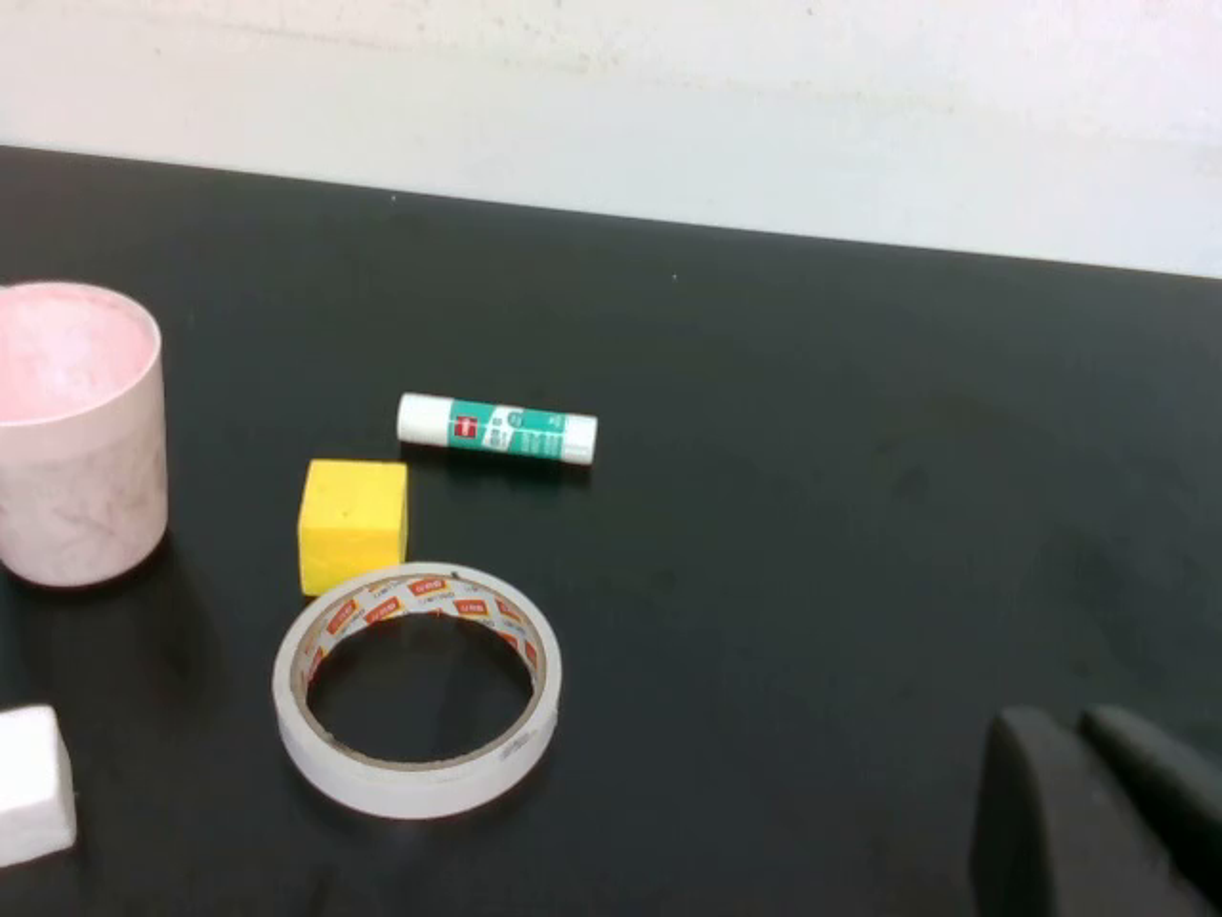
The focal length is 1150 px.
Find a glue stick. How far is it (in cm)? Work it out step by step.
Pixel: (430, 421)
Opposite edges: (397, 416), (594, 441)
Apparent size = √((594 - 397)² + (441 - 416)²) = 199 px
True size ≈ 8.8 cm
Distance from the camera = focal length · true size / apparent size = 1150 · 8.8 / 199 = 50.9 cm
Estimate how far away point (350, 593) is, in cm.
42.2
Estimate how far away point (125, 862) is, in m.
0.355
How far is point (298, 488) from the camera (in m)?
0.488
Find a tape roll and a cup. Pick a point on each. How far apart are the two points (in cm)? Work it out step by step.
Tape roll: pixel (371, 784), depth ≈ 36.7 cm
Cup: pixel (111, 438), depth ≈ 39.7 cm
Difference across the image ≈ 14.5 cm
Depth difference = 39.7 - 36.7 = 3.0 cm
Straight-line distance = √(difference across the image² + depth difference²) = √(14.5² + 3.0²) = 14.8 cm
